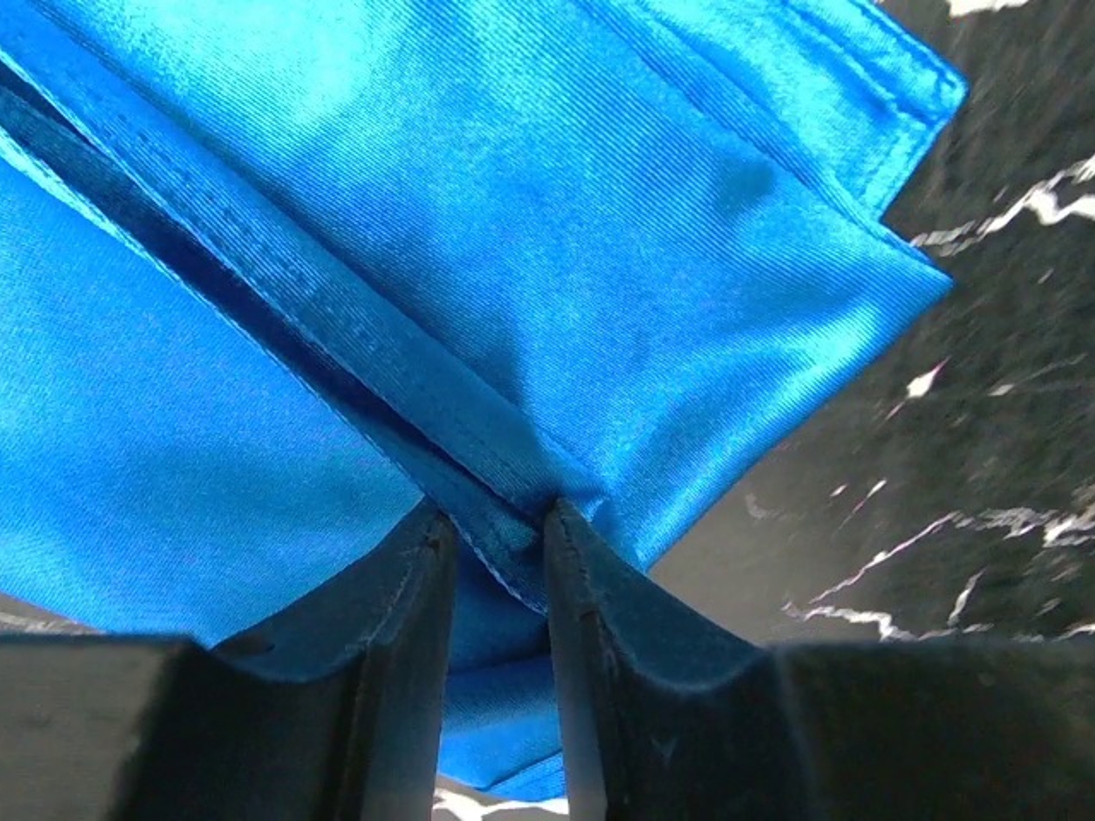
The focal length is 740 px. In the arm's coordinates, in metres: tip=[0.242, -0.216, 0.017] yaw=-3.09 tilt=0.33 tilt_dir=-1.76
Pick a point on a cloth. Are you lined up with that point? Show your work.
Cloth: at (544, 269)
Where the gripper would land: (496, 505)
Error right in the image ≈ 0.009 m
Error up in the image ≈ 0.050 m
Image right, in the arm's axes = (cos(yaw), sin(yaw)) = (cos(-3.09), sin(-3.09)) = (-0.999, -0.052)
Image up, in the arm's axes = (-sin(yaw), cos(yaw)) = (0.052, -0.999)
Move = error right × image right + error up × image up = 0.009 × (-0.999, -0.052) + 0.050 × (0.052, -0.999) = (-0.006, -0.050) m
Goal = tip + move = (0.242, -0.216) + (-0.006, -0.050) = (0.236, -0.266) m
Length of the move = √((-0.006)² + (-0.050)²) = 0.050 m
Lined up (within 0.02 m)? 0.050 ≥ 0.02, so no
